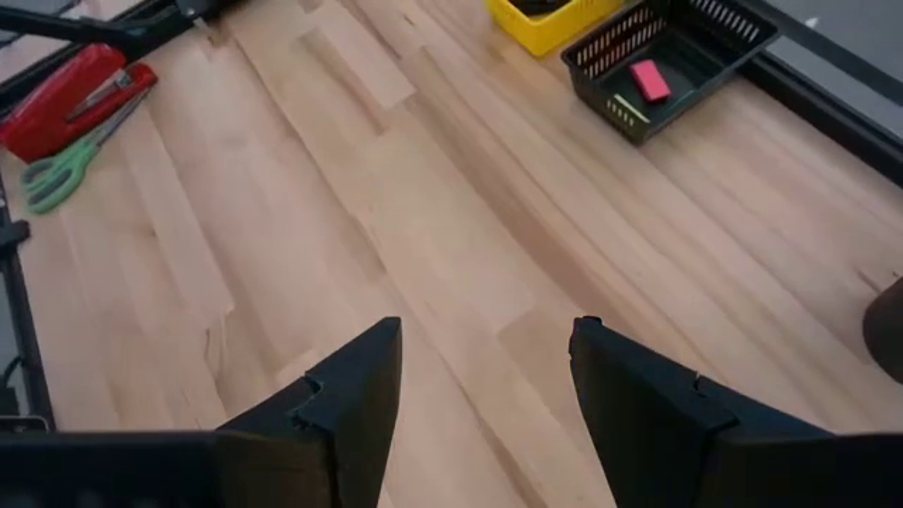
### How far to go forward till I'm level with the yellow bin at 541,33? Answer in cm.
40.4

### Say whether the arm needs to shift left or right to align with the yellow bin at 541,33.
right

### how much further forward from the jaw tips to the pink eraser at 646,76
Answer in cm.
38.4

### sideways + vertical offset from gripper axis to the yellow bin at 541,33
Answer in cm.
right 8.2 / up 10.5

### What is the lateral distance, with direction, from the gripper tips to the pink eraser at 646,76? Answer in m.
right 0.184

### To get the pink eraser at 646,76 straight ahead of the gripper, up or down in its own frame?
up

